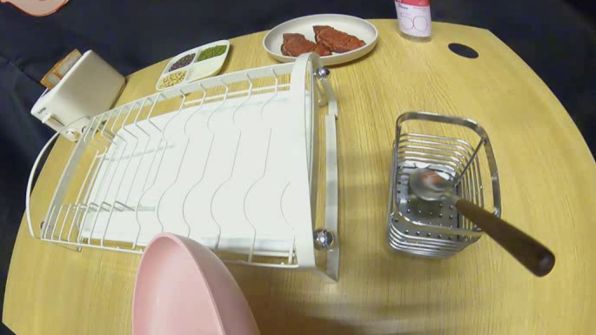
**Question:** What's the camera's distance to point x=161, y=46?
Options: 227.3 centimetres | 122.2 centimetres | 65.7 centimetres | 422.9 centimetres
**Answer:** 65.7 centimetres

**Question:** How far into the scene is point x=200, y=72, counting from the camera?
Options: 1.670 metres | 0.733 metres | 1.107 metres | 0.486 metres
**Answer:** 0.486 metres

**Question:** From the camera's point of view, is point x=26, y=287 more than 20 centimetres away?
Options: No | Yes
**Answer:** Yes

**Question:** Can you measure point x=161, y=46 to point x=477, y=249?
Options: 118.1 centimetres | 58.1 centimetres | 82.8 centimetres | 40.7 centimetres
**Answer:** 82.8 centimetres

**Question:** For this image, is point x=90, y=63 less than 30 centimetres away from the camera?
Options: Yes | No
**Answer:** No

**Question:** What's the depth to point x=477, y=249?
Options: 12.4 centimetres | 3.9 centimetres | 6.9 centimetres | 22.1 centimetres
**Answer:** 22.1 centimetres

